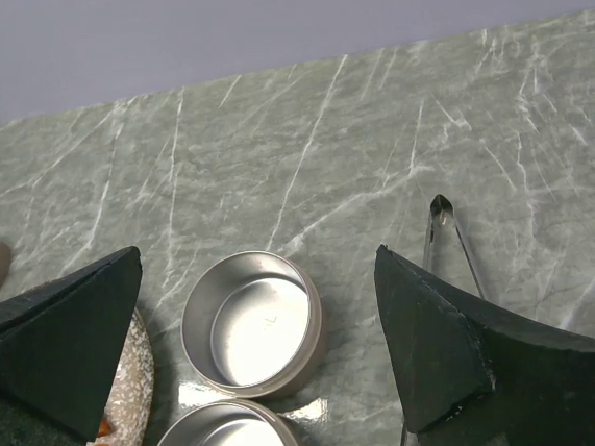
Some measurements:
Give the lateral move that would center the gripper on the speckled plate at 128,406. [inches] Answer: left by 4.6
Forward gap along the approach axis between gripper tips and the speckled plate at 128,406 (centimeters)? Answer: 1.1
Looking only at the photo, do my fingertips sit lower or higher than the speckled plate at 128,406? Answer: higher
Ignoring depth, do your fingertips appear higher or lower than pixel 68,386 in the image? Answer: higher
